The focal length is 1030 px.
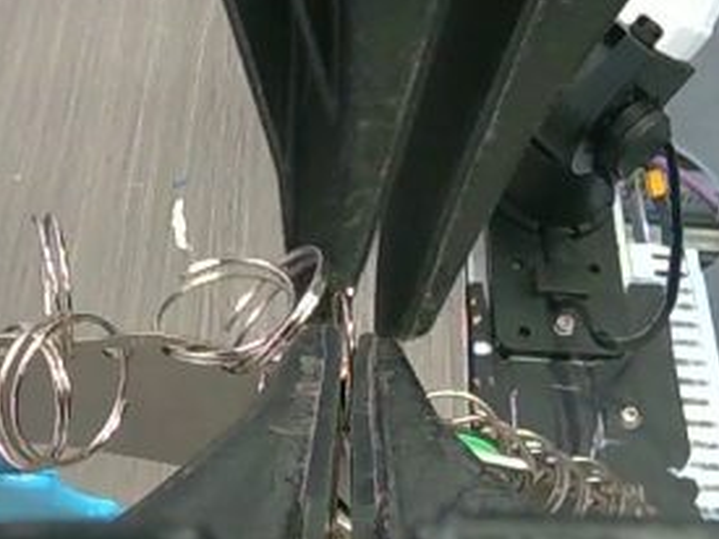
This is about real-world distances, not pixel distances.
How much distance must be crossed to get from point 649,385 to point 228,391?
0.39m

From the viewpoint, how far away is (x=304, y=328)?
6.28 inches

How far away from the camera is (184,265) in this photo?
1.739 ft

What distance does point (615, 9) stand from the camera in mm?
154

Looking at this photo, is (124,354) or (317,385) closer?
(317,385)

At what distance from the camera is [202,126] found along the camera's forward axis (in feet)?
1.90

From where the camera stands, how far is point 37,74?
588 millimetres

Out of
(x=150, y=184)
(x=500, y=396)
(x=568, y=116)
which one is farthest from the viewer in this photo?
(x=150, y=184)

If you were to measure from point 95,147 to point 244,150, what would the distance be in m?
0.08

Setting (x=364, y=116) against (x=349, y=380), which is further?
(x=364, y=116)

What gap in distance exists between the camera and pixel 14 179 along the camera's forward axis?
54.9cm

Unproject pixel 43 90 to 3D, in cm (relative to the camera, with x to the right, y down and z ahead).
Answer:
(-18.1, -10.3, 58.2)

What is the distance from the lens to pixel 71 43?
1.981 feet

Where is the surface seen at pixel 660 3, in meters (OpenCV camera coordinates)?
(0.126, -0.112, 0.427)

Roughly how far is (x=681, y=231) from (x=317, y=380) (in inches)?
19.01

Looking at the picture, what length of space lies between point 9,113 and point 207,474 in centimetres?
52.5

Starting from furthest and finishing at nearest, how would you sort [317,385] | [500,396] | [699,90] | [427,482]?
[699,90] > [500,396] > [317,385] > [427,482]

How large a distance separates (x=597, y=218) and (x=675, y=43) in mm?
129

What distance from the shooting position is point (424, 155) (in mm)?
166

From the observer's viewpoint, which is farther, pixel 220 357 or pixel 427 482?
pixel 220 357

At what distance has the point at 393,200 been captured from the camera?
6.79 inches

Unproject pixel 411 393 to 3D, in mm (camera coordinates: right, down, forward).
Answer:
(6, 14, 115)

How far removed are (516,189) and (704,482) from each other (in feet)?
0.56
